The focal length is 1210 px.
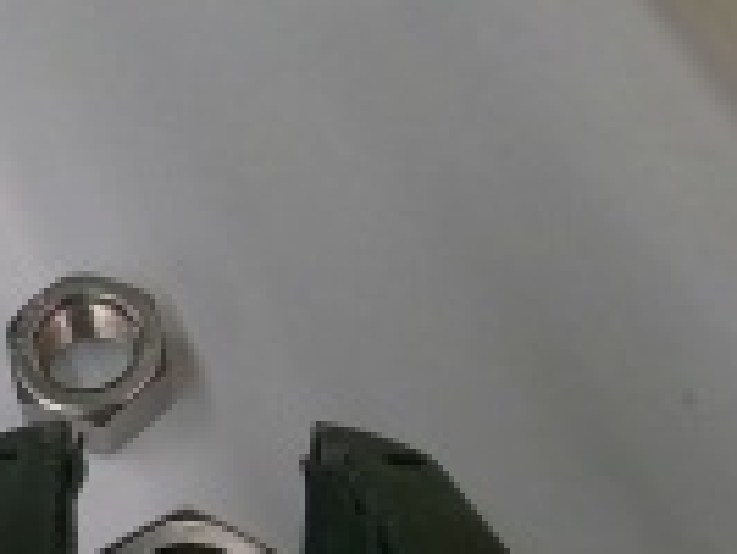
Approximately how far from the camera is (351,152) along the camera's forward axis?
0.19m

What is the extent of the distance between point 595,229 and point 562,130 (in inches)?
0.71

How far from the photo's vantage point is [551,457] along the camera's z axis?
173 mm

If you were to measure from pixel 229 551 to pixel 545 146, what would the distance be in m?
0.12

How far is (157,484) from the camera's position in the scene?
0.16 m

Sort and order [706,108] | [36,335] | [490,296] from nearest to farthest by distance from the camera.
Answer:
[36,335], [490,296], [706,108]

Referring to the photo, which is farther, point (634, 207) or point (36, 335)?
point (634, 207)

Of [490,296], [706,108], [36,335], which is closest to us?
[36,335]

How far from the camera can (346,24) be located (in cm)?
20.6

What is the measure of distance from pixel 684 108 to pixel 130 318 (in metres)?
0.09

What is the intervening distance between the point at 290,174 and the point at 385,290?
2.4cm

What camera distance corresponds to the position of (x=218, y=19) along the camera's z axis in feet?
0.67

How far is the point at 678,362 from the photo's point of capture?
183 mm

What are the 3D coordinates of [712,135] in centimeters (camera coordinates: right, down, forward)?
(4.9, -2.0, 20.3)

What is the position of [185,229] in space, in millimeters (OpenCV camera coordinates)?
(-28, -7, 183)

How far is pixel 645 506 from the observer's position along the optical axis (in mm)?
171

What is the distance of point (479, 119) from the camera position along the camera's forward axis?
0.20 m

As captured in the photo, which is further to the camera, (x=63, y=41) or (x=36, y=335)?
(x=63, y=41)

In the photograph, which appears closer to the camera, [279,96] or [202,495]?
[202,495]

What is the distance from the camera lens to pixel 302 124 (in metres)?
0.20

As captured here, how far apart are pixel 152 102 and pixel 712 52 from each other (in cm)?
8.7

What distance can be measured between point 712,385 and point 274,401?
0.197 ft

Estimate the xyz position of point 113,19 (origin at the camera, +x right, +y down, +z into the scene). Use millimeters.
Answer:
(-42, -43, 201)
